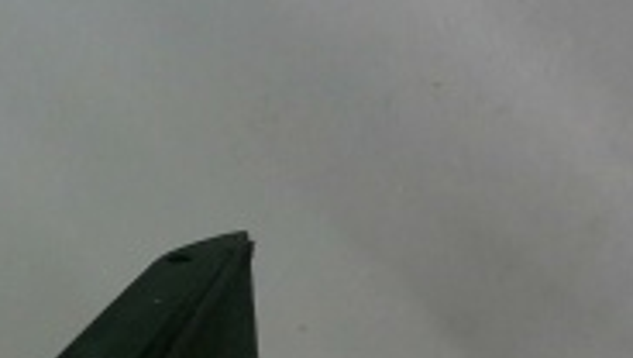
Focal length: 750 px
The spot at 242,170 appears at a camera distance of 15.7 cm.
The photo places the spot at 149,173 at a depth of 16.1 cm.
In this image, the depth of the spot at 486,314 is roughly 14.9 cm.
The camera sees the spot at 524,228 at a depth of 14.6 cm.
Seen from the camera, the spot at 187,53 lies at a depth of 15.7 cm.
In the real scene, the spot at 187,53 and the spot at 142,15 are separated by 1.1 cm, point to point.
